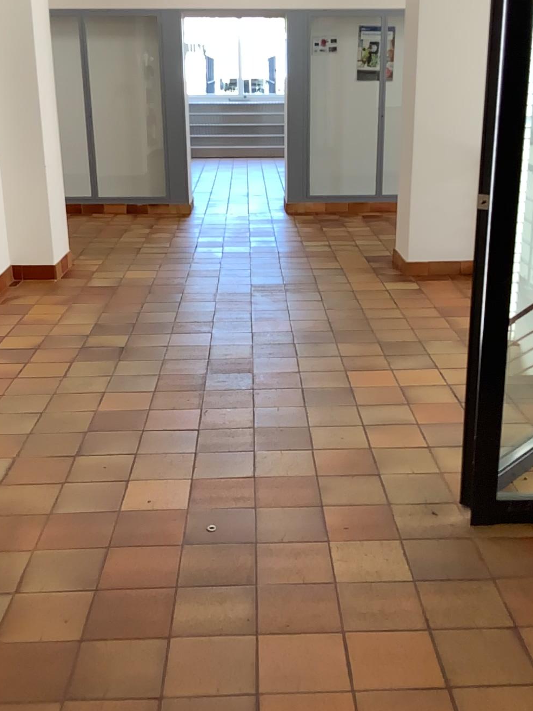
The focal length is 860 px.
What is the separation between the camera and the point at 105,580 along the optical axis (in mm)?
2803

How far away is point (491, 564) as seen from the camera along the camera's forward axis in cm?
285

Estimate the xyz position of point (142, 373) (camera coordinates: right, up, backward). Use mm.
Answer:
(-662, -97, -4614)

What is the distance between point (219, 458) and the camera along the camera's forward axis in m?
3.66

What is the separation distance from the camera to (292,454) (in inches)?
145

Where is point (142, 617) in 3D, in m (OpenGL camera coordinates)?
(-0.37, -0.78, -2.62)

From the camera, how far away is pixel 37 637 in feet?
8.31

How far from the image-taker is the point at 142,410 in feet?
13.6

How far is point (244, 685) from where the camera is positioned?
91.5 inches

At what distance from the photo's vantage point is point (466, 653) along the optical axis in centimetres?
243

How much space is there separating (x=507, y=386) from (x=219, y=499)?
1.56 meters

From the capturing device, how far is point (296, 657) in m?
2.43

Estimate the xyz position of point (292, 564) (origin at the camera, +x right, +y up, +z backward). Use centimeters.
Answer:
(9, -69, -289)
